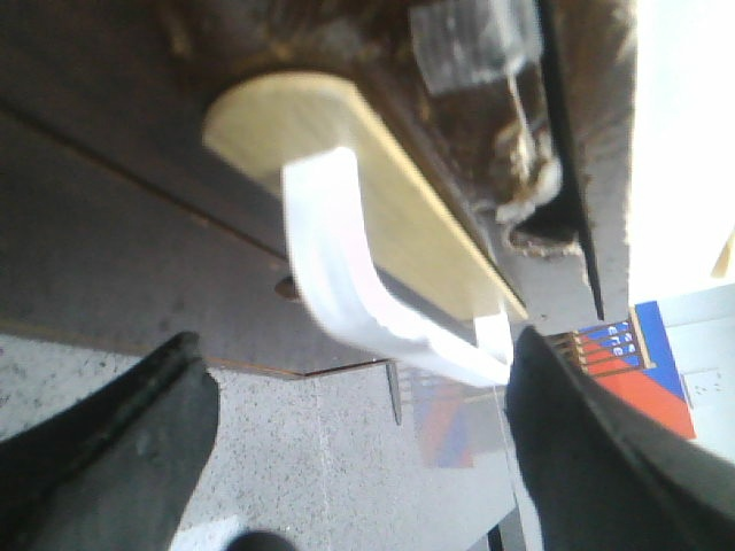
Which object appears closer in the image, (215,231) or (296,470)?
(215,231)

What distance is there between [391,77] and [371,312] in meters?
0.042

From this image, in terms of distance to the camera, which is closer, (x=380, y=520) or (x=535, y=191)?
(x=535, y=191)

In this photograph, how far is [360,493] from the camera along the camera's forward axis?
1.378 ft

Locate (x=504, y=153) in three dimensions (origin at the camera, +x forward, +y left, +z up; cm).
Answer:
(12.1, -2.9, 2.1)

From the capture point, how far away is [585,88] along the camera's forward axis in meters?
0.104

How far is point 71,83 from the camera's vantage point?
0.088 metres

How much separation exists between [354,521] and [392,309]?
1.113 ft

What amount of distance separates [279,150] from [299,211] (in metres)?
0.012

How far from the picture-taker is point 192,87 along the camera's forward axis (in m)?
0.092

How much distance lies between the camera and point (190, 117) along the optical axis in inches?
3.86

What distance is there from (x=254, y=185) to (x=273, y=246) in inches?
1.38

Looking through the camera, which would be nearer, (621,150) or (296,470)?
(621,150)

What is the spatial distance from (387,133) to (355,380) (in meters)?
0.376

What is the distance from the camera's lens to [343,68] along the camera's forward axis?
9.1 cm

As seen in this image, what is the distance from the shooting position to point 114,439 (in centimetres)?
7.6

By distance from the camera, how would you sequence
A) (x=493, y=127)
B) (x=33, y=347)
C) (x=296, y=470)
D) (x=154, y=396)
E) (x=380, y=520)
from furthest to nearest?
(x=380, y=520) > (x=296, y=470) > (x=33, y=347) > (x=493, y=127) > (x=154, y=396)

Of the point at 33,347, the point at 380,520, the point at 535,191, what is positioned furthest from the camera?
the point at 380,520

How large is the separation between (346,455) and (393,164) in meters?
0.345

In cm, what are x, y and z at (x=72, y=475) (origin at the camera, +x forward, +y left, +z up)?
(6.8, 3.5, -2.7)

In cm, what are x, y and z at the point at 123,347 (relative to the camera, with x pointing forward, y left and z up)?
(23.1, 10.0, -4.0)

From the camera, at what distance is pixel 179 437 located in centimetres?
9.7

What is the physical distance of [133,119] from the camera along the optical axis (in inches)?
3.83
